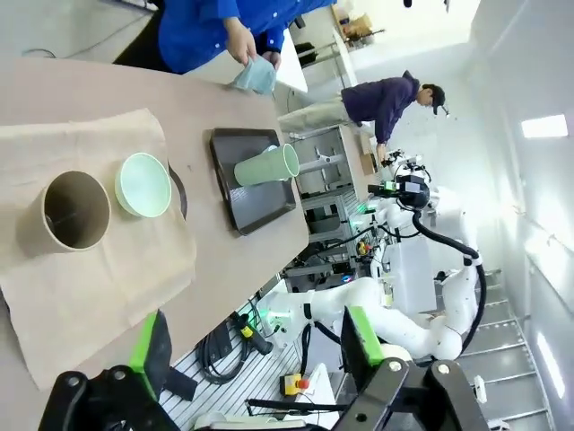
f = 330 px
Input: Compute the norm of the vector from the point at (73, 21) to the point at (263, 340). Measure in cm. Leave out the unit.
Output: 177.1
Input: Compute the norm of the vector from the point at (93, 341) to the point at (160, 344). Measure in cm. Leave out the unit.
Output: 40.9
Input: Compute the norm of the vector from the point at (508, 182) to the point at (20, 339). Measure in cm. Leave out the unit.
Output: 494.0
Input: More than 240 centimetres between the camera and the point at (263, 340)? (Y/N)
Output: N
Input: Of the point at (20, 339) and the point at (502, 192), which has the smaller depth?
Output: point at (20, 339)
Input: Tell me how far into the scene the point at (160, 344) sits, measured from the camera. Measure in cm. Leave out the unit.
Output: 12.5
